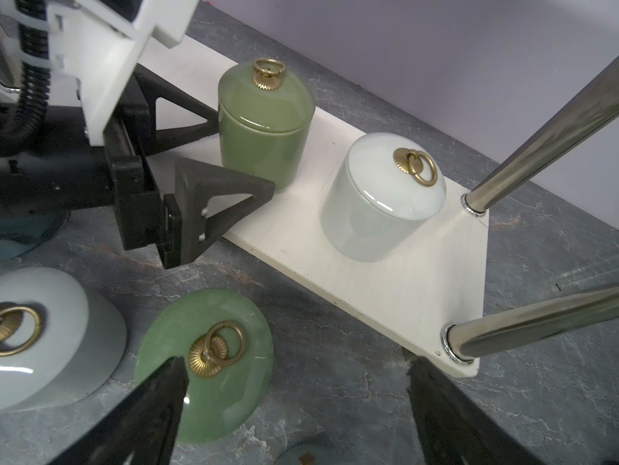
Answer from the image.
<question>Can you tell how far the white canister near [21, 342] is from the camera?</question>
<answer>13.4 centimetres</answer>
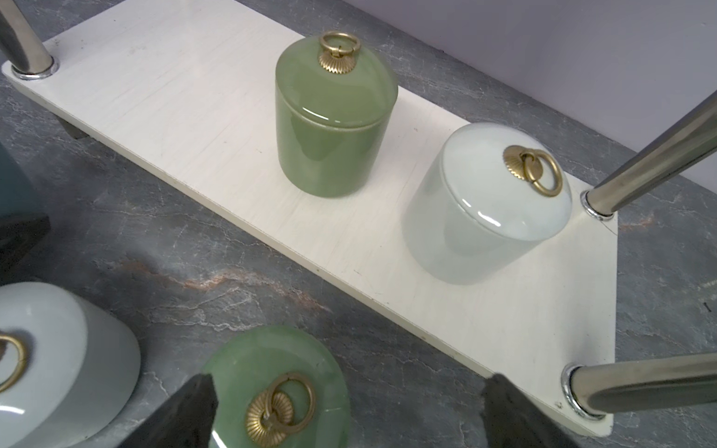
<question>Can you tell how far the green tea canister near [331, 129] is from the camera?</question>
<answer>17.5 centimetres</answer>
